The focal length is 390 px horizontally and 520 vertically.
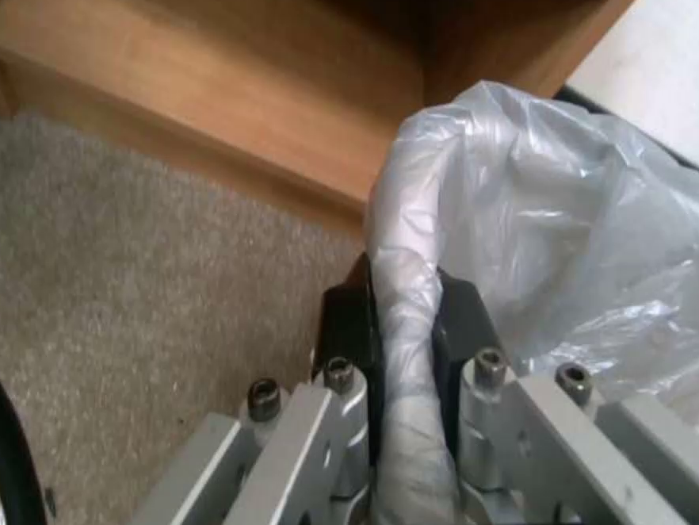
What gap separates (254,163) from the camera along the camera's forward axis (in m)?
0.340

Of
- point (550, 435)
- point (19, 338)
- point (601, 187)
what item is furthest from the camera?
point (19, 338)

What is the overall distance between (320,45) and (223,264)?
7.79 inches

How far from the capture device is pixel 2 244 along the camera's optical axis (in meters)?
0.305

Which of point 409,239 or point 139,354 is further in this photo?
point 139,354

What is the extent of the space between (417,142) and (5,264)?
339 millimetres

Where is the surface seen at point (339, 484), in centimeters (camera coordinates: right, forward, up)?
(-0.2, 9.3, -4.0)

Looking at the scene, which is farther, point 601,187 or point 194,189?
point 194,189

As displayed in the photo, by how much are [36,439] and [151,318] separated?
0.098 metres

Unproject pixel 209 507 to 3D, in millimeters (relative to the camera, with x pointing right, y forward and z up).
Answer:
(-26, 73, -35)

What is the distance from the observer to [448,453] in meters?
0.096

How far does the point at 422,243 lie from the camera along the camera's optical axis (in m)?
0.113

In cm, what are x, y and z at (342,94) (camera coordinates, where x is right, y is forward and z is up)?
(-0.6, 39.6, 12.9)

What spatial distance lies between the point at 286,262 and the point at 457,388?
0.321 metres

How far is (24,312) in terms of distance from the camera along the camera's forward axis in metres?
0.298

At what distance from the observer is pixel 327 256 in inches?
16.61

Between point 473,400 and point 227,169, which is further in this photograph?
point 227,169

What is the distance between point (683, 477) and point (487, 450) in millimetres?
36

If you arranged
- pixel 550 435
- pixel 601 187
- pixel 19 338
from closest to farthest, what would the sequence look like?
pixel 550 435 → pixel 601 187 → pixel 19 338

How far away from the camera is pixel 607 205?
0.153m

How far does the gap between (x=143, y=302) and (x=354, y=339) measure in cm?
29.5

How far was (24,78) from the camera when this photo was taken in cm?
30.4

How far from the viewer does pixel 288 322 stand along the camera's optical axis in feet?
1.284
